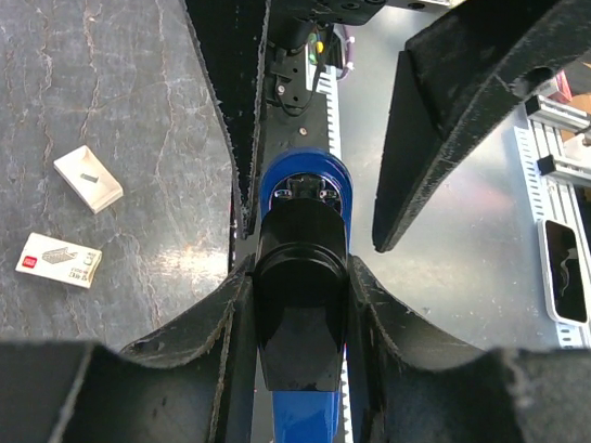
point (449, 294) vs point (115, 171) nearer:
Point (115, 171).
true distance point (449, 294) to point (382, 219):
40.5 cm.
point (52, 322) observed depth:
33.8 cm.
point (382, 219) camera range:
15.4 cm.
depth difference (point (125, 38) farther than point (142, 342)):
35.8 cm.
point (410, 51) z distance from camera:
13.6 cm.
Distance (point (115, 171), point (410, 51)):
32.6 cm.
